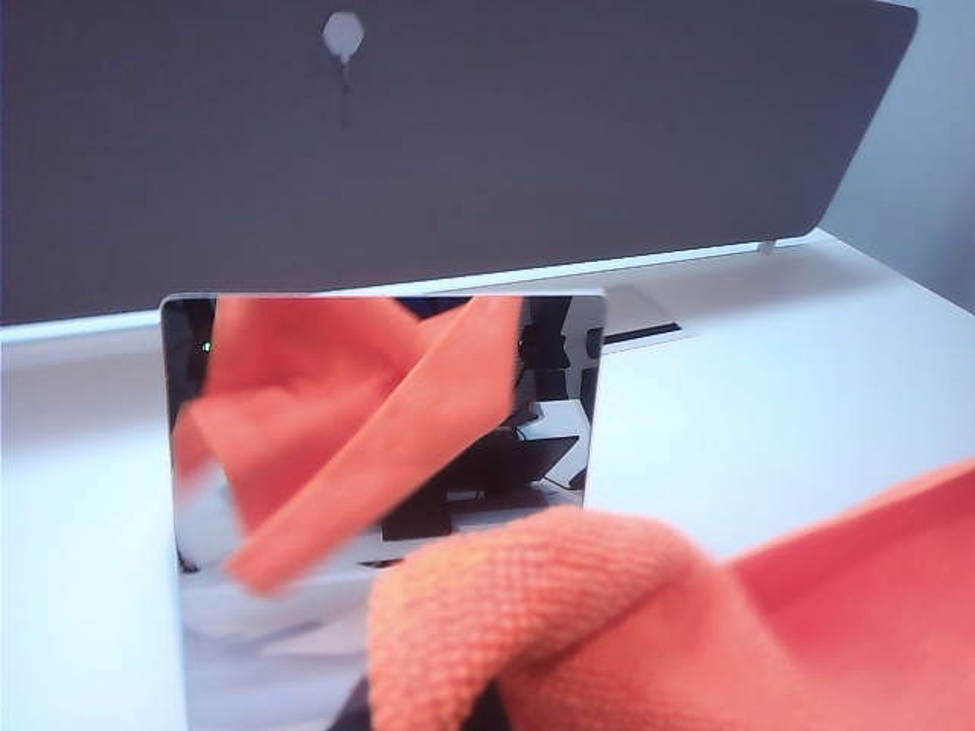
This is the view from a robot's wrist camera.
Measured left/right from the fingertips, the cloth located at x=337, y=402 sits sixty-two millimetres to the left.
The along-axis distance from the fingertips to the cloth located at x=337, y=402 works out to one hundred eighty-four millimetres.
